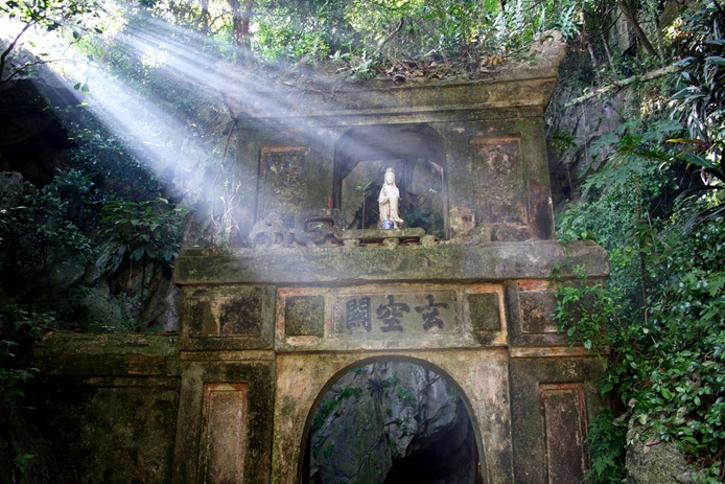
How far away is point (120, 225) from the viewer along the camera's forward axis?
988 centimetres

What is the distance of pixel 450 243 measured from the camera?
5.48m

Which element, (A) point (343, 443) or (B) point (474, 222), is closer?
(B) point (474, 222)

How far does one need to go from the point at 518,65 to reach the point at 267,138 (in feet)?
9.40

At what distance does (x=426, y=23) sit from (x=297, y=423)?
249 inches

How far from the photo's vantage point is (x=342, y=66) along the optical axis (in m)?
6.67

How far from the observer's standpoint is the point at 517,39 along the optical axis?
6.50m

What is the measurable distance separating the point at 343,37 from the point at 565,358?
818 cm

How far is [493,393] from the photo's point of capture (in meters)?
5.21

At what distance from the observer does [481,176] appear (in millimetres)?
6314

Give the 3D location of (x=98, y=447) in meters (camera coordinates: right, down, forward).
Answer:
(-2.52, 1.96, 5.48)

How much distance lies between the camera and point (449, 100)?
252 inches

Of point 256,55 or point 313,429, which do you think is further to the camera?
point 313,429

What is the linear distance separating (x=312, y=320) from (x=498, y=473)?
211 centimetres

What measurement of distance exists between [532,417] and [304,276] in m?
2.39

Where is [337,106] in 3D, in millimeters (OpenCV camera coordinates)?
(-275, -1515, 6535)

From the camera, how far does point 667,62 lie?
27.7ft

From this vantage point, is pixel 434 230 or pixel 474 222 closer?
pixel 474 222

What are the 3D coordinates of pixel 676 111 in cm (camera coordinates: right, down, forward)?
(365, -152, 689)

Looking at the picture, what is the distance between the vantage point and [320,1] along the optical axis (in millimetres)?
11927

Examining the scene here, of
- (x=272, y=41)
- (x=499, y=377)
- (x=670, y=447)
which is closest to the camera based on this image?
(x=670, y=447)

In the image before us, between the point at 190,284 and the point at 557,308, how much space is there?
3.40 metres

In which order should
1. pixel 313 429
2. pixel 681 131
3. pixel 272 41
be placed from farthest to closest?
pixel 313 429 > pixel 272 41 > pixel 681 131
